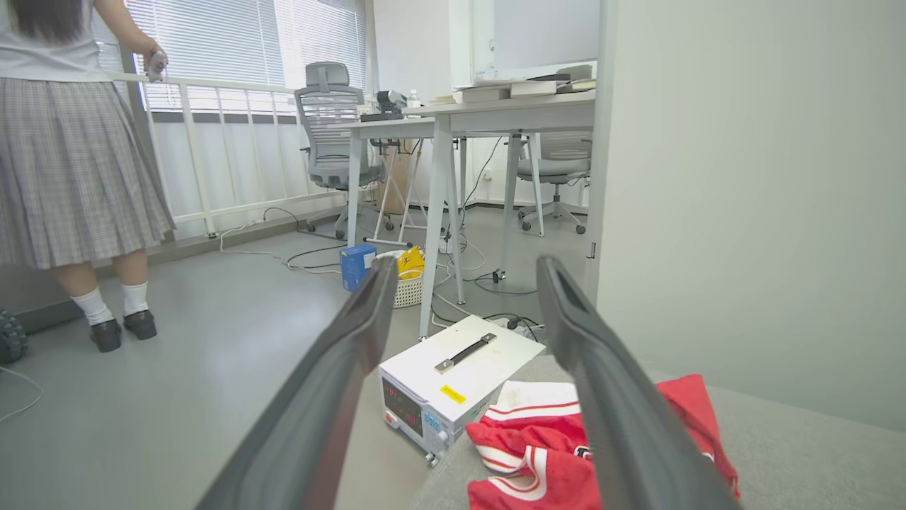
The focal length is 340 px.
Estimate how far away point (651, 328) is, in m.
0.670
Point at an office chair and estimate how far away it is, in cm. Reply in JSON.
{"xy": [328, 120], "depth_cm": 227.6}
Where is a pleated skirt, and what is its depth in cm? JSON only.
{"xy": [70, 163], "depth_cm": 94.4}
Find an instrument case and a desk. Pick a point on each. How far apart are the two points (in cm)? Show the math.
Instrument case: pixel (461, 367), depth ≈ 79.5 cm
Desk: pixel (496, 109), depth ≈ 87.4 cm
Gap across the image ≈ 63.6 cm
Depth gap = 87.4 − 79.5 = 7.9 cm
Distance = √(gap across the image² + depth gap²) = √(63.6² + 7.9²) = 64.1 cm
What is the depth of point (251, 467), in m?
0.051
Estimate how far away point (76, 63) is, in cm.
93.3
